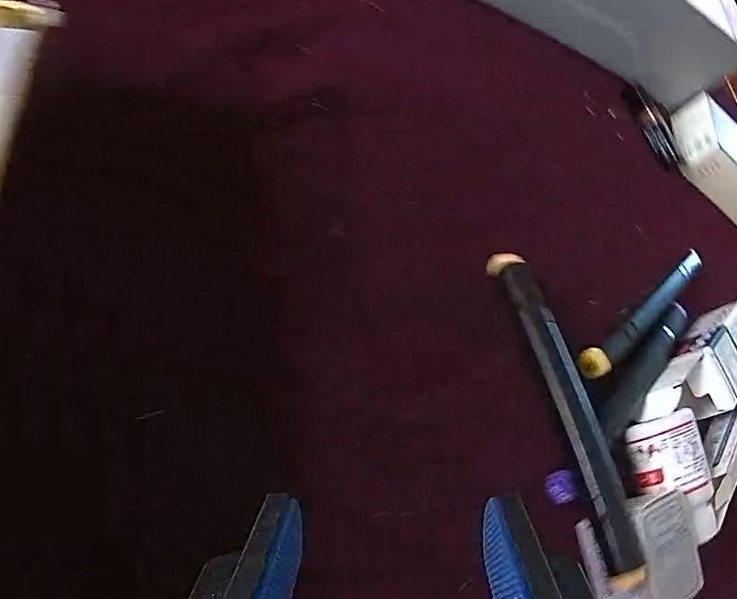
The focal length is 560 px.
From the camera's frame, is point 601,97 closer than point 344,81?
No

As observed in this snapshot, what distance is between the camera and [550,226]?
270 mm

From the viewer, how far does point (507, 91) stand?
0.305 metres

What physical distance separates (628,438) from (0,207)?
0.261 meters

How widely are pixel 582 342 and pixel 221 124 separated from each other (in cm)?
18.4

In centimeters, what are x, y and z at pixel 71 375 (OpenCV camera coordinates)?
(-9.0, 2.1, 15.2)

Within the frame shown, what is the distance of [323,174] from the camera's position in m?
0.223

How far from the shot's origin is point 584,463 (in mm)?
192

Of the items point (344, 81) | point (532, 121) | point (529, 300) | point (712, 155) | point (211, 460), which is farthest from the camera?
point (712, 155)

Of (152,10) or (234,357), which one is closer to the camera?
(234,357)

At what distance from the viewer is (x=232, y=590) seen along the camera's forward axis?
0.081m

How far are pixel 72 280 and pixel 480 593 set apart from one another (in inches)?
6.88

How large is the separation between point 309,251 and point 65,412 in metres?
0.102

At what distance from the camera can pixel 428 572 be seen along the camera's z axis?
17.1 cm

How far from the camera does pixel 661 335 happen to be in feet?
0.835

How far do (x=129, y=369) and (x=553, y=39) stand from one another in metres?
0.359

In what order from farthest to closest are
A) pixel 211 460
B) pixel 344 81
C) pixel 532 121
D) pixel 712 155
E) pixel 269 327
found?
pixel 712 155
pixel 532 121
pixel 344 81
pixel 269 327
pixel 211 460

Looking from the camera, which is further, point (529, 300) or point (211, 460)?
point (529, 300)

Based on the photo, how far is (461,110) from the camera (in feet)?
0.914

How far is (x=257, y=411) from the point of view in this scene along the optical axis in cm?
17.2

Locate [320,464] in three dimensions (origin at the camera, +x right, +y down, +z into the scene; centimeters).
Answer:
(-1.6, 5.2, 17.3)

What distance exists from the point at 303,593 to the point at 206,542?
1.32 inches

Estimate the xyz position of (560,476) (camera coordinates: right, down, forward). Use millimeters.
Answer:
(75, 68, 204)
